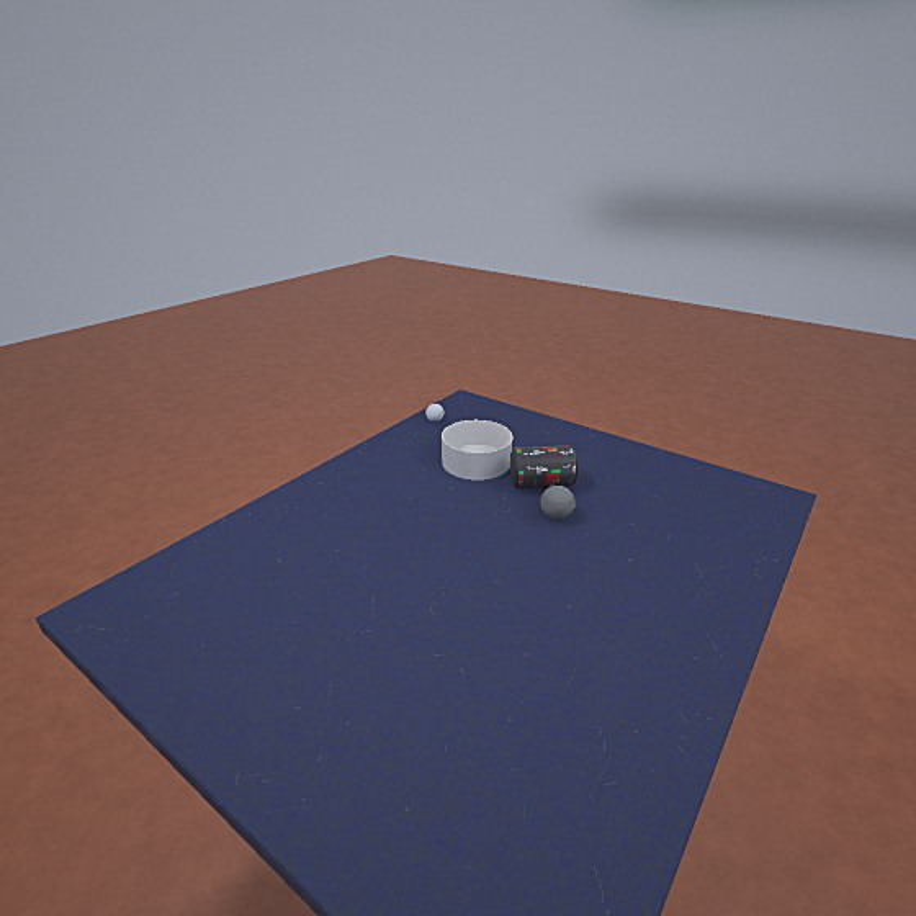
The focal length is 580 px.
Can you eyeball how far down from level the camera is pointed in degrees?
30°

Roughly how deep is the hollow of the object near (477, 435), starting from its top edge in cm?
5.5 cm

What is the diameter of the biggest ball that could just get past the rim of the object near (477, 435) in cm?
13.2 cm

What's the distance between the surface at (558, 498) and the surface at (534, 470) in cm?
9.0 cm

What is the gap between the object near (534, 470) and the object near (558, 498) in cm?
3.7 cm

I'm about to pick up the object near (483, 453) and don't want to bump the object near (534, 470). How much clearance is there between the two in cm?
1.3 cm

